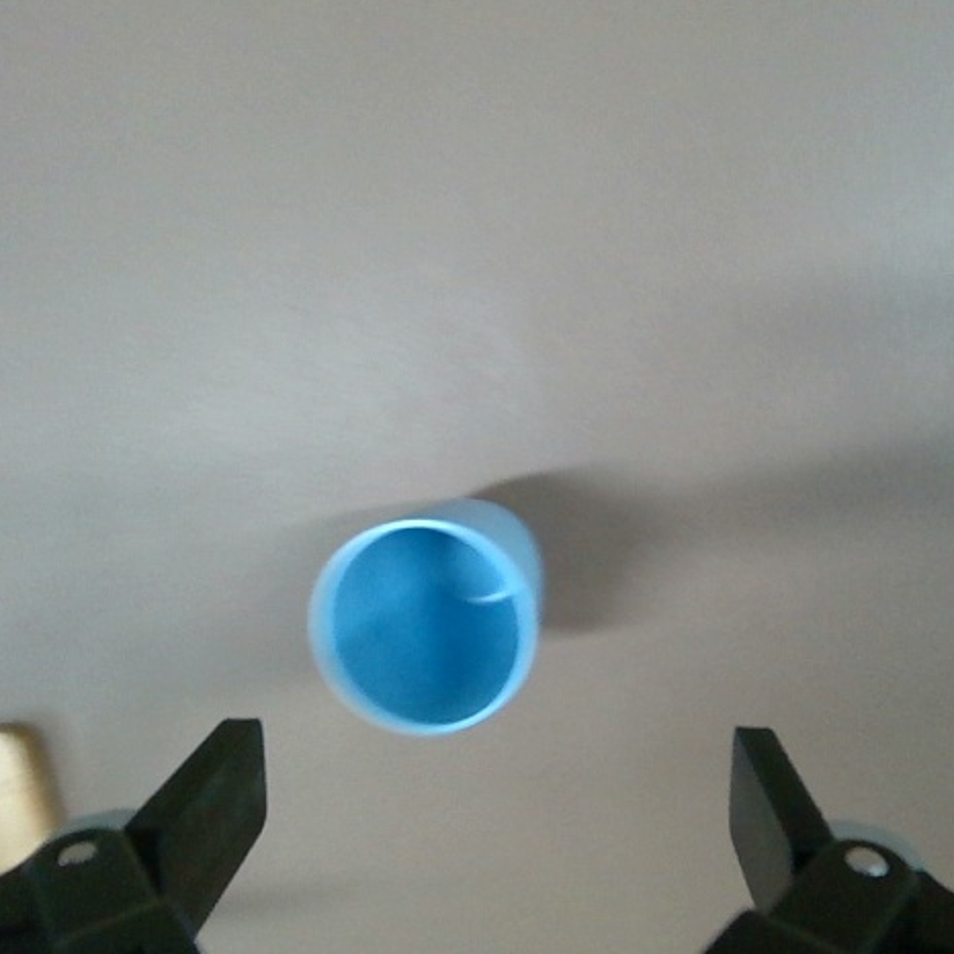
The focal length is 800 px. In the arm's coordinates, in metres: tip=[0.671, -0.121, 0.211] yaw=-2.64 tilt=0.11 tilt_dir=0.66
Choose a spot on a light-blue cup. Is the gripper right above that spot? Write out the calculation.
Light-blue cup: pixel (424, 617)
Going straight down, the gripper lands at: (575, 554)
Offset right in the picture ≈ -0.067 m
Offset up in the picture ≈ -0.024 m
Picture right, in the arm's axes = (cos(yaw), sin(yaw)) = (cos(-2.64), sin(-2.64)) = (-0.877, -0.481)
Picture up, in the arm's axes = (-sin(yaw), cos(yaw)) = (0.481, -0.877)
Move = offset right × picture right + offset up × picture up = -0.067 × (-0.877, -0.481) + (-0.024) × (0.481, -0.877) = (0.047, 0.053) m
Target = tip + move = (0.671, -0.121) + (0.047, 0.053) = (0.718, -0.068) m
Length of the move = √(0.047² + 0.053²) = 0.071 m
Lined up (within 0.02 m)? 0.071 ≥ 0.02, so no
